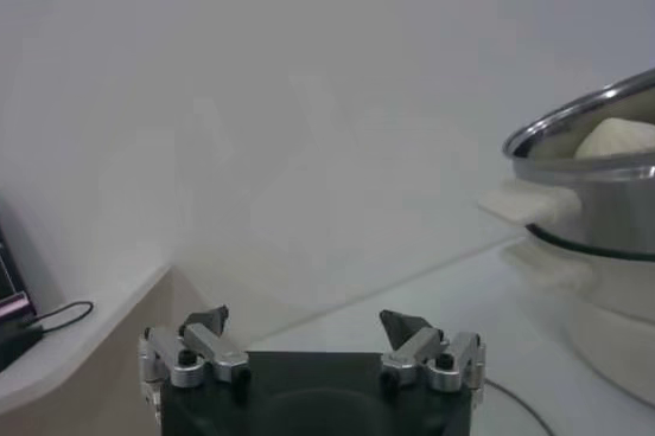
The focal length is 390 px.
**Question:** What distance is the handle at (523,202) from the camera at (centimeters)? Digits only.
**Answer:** 30.3

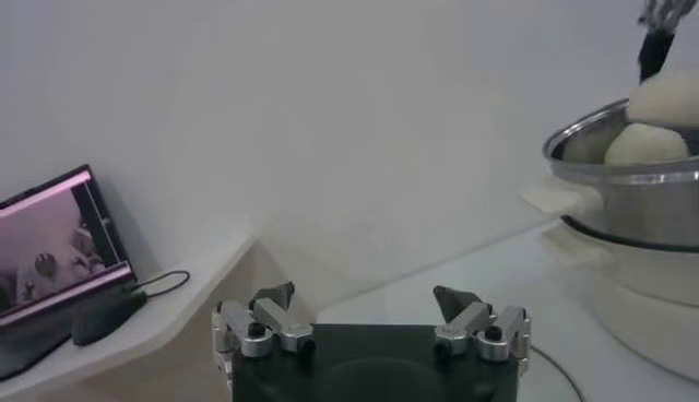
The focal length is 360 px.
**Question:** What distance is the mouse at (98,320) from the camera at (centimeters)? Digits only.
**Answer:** 48.5

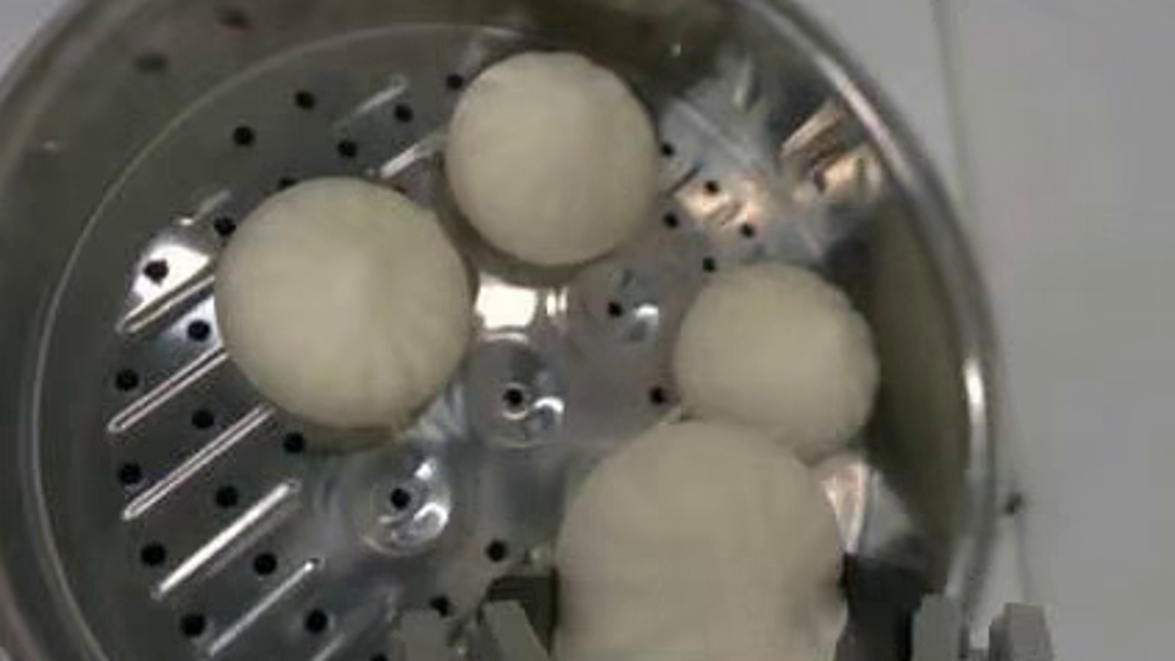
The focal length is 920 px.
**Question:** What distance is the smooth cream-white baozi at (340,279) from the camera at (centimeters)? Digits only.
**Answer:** 25.3

